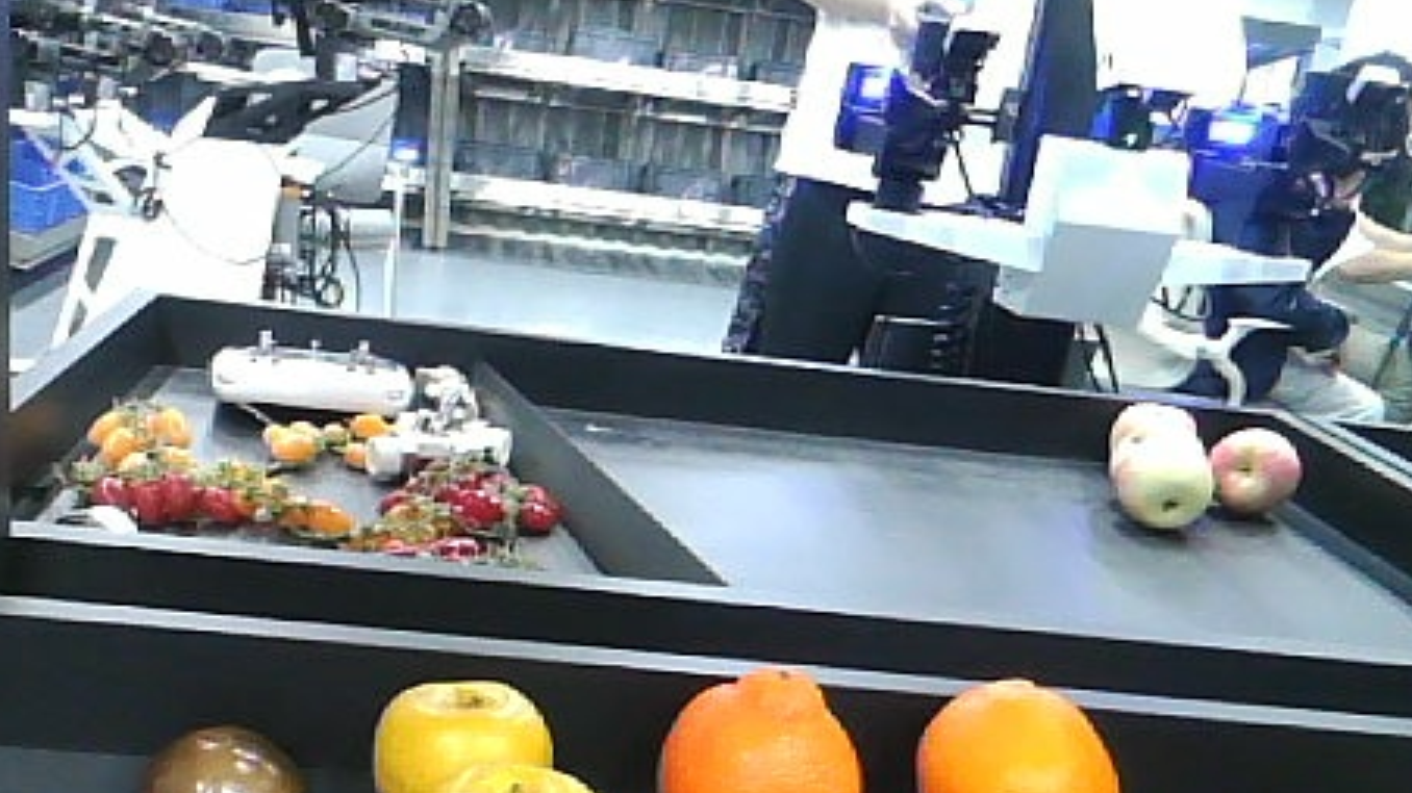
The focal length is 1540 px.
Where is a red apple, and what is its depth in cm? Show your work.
Position in the image: (1257, 469)
Opposite edges: (1255, 429), (1255, 513)
Apparent span = 513 - 429 = 84 px
Physical span ≈ 7.9 cm
Distance from the camera = focal length · physical span / apparent span = 1540 · 7.9 / 84 = 144.8 cm
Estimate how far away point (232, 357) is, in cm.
133.6
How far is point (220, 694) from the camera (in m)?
0.744
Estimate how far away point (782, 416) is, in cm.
156.8
